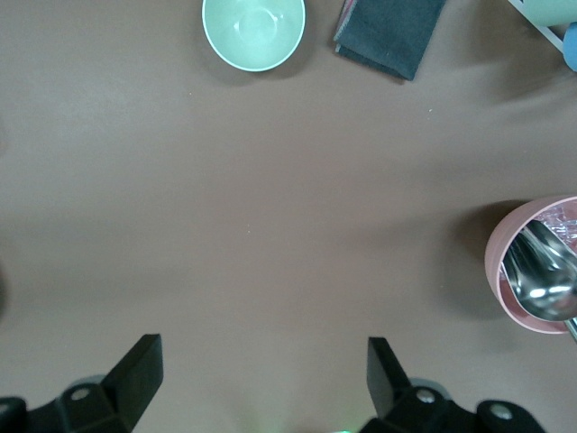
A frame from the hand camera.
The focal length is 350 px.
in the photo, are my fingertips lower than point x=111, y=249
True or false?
True.
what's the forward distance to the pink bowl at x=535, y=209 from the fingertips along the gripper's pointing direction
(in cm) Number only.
28.6
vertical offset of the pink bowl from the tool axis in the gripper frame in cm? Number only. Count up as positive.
3.7
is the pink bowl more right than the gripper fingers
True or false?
True.
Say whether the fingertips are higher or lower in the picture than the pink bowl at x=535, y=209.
Lower.
